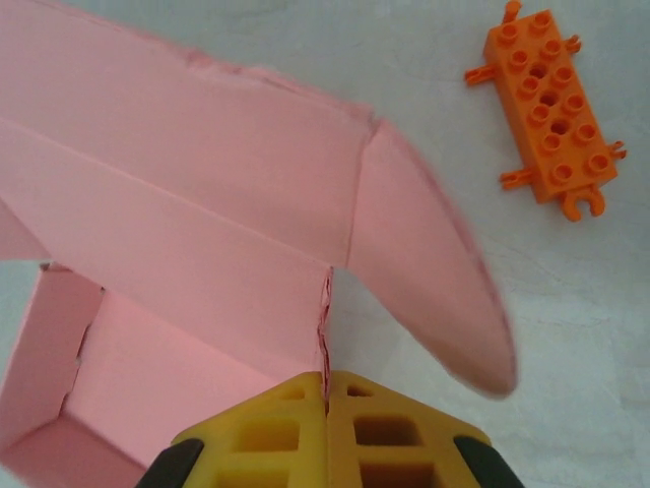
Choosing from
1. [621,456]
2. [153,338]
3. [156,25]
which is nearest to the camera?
[621,456]

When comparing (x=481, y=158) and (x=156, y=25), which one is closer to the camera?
(x=481, y=158)

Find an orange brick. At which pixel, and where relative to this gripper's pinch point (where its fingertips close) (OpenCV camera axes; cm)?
(548,112), offset (11.0, -10.0, 10.1)

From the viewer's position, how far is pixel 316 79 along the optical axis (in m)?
0.250

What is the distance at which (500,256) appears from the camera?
21.0cm

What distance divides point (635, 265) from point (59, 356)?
315 mm

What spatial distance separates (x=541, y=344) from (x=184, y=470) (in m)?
0.195

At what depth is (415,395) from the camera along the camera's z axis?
208mm

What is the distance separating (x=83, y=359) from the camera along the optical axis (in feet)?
0.809

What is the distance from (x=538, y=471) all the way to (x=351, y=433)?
0.587 feet

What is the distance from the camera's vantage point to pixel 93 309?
245mm

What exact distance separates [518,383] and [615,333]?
0.172ft

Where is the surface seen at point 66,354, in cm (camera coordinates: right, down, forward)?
(-15.1, 6.5, 23.5)

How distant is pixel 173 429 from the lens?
225 millimetres

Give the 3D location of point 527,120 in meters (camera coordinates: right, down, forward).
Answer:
(0.105, -0.063, 0.200)

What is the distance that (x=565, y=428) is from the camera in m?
0.191

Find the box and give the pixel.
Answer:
(183, 203)

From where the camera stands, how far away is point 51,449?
0.220 m

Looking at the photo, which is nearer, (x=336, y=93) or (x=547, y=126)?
(x=547, y=126)
